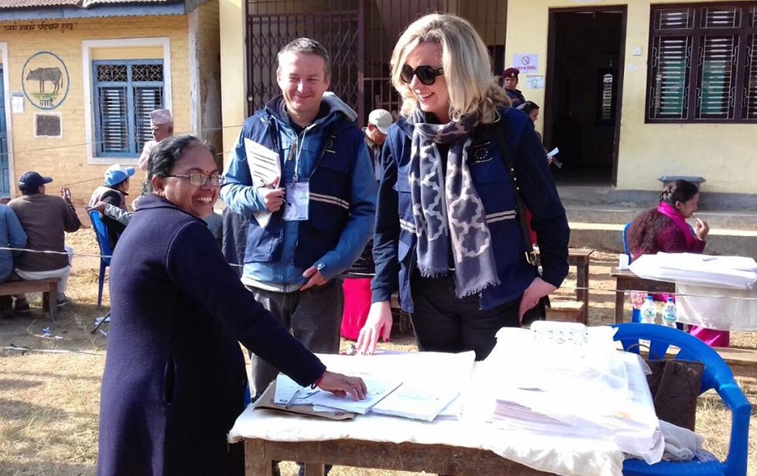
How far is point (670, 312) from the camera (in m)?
4.402
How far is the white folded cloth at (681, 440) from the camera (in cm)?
191.2
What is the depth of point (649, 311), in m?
4.598
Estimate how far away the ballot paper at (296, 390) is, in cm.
184.1
